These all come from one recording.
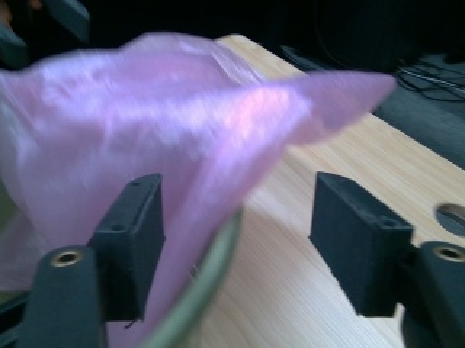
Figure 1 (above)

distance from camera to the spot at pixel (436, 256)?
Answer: ~67 mm.
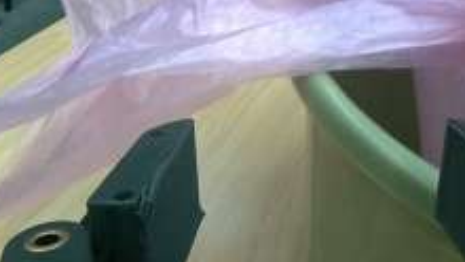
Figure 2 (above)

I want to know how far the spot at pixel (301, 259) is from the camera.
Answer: ~315 mm.
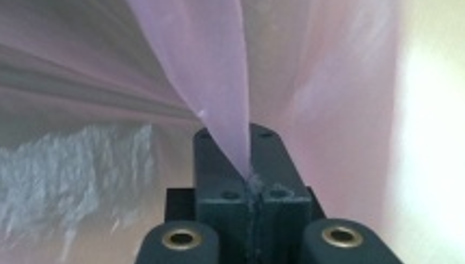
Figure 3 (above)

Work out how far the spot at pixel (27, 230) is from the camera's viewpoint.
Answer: ~175 mm.
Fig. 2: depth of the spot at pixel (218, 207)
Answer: ~349 mm.
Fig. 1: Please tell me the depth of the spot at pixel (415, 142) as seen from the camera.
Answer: ~473 mm.
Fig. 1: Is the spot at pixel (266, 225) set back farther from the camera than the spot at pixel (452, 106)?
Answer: No.
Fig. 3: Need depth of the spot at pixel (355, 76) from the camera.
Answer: ~189 mm.
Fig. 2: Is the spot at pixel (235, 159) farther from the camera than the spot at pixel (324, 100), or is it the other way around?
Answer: The spot at pixel (235, 159).
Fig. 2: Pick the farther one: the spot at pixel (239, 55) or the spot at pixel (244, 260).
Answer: The spot at pixel (244, 260).
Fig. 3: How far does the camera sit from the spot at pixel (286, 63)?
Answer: ~198 mm.
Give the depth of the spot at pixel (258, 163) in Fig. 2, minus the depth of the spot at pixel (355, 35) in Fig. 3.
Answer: 182 mm.
